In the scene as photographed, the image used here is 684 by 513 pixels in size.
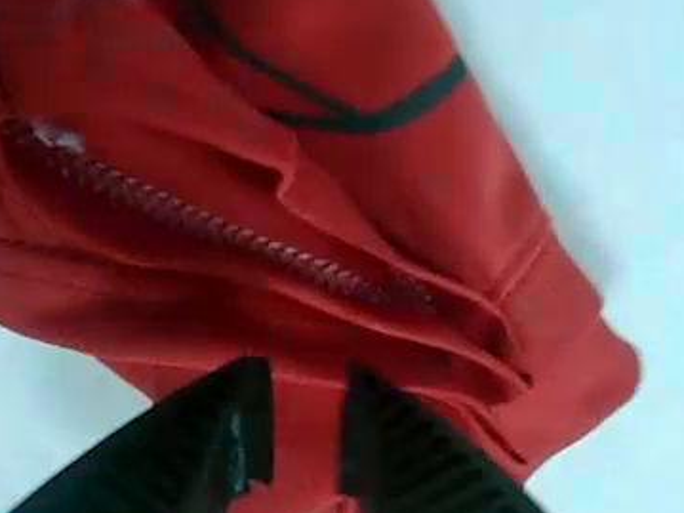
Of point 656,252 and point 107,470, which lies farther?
point 656,252

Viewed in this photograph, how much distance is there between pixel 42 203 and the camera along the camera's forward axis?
0.499ft

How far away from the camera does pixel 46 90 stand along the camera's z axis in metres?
0.145

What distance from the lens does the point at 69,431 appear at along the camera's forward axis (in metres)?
0.193

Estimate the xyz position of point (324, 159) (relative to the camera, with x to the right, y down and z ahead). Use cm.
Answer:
(-0.3, -1.8, 15.8)

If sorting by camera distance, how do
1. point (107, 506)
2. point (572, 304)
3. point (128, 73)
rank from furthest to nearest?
point (572, 304)
point (128, 73)
point (107, 506)

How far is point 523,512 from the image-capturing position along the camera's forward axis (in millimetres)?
100

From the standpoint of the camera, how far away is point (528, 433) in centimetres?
18.7

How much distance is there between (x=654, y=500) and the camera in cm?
20.8

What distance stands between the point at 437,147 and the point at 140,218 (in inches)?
2.22

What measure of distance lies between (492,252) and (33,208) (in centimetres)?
8.5

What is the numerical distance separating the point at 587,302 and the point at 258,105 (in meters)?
0.081

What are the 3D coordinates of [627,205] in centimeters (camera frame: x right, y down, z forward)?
(5.9, -1.1, 18.1)

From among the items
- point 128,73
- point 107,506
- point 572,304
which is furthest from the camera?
point 572,304

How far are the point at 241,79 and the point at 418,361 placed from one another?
0.216 feet

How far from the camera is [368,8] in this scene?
0.152m

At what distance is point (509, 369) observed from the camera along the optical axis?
6.86 inches

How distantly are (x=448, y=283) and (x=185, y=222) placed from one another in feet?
0.168

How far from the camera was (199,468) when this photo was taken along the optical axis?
0.107m

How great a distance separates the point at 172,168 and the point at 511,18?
0.071 metres

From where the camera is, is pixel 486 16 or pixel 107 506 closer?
pixel 107 506

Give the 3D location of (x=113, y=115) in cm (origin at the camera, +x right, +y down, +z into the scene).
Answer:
(-4.0, -2.5, 15.0)

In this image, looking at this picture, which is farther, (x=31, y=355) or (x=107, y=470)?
(x=31, y=355)
